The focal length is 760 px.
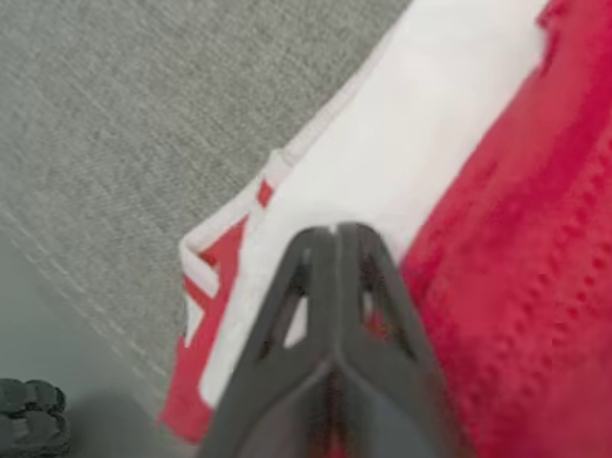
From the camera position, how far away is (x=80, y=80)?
0.15 metres

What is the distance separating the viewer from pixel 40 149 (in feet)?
0.51

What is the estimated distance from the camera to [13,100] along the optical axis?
159 mm

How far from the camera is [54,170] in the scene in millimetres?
155

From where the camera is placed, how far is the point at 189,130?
138mm

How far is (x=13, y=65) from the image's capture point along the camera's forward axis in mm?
158

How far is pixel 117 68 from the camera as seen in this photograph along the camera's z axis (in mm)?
145

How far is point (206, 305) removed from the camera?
130 millimetres
